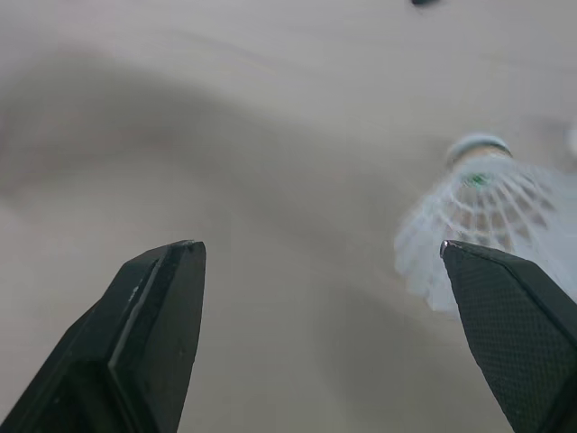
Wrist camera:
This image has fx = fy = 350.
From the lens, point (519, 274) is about 7.0 centimetres away.
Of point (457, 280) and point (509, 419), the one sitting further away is point (457, 280).
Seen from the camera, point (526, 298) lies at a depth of 6.7 centimetres.
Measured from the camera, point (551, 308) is 6.2 centimetres away.
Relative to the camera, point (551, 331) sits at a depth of 6.1 centimetres.
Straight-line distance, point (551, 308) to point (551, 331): 0.4 centimetres.
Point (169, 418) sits 6.5 centimetres from the camera.
